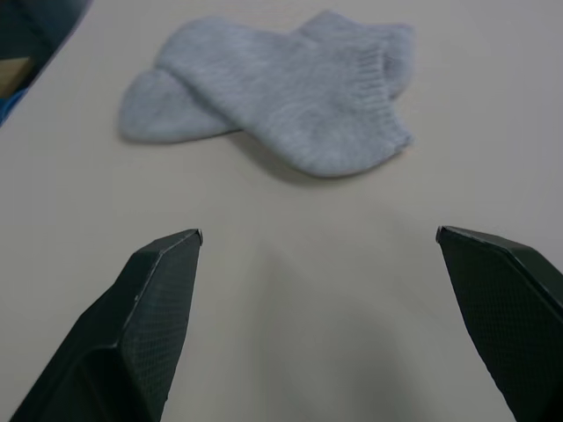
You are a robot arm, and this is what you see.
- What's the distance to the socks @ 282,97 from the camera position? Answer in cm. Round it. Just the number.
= 20
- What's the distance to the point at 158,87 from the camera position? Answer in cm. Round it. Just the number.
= 24
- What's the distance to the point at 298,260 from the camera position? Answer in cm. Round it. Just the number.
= 14
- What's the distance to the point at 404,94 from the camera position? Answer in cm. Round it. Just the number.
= 19
